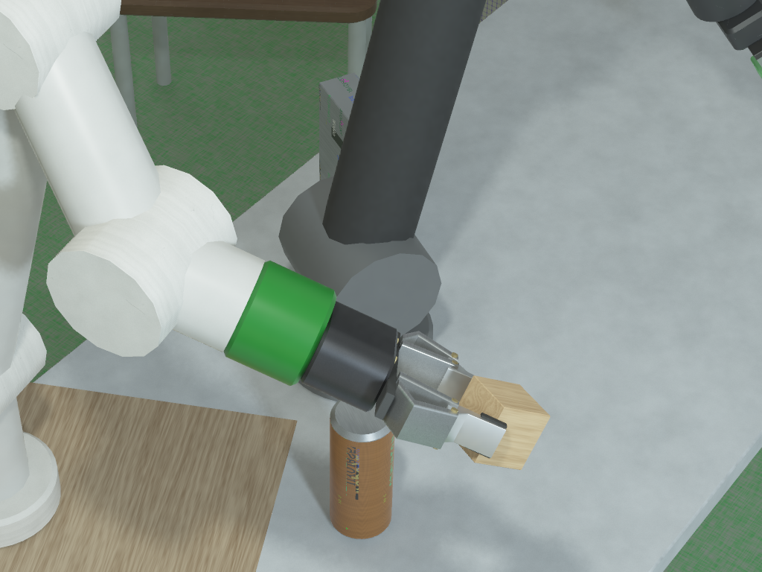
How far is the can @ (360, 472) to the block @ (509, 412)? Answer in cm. 34cm.
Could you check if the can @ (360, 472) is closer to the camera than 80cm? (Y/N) N.
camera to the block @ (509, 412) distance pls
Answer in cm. 111cm.
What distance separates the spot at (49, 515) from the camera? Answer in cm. 149cm.
